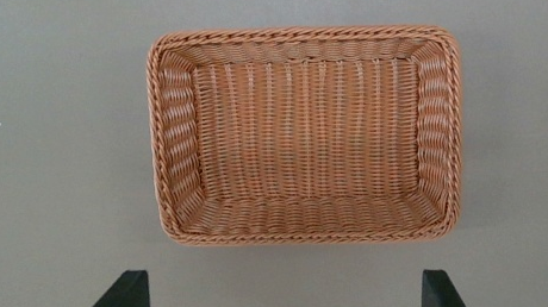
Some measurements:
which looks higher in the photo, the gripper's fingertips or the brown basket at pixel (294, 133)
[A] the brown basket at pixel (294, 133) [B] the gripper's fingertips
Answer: A
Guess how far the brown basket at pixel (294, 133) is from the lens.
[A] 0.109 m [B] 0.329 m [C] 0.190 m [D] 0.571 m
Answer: D
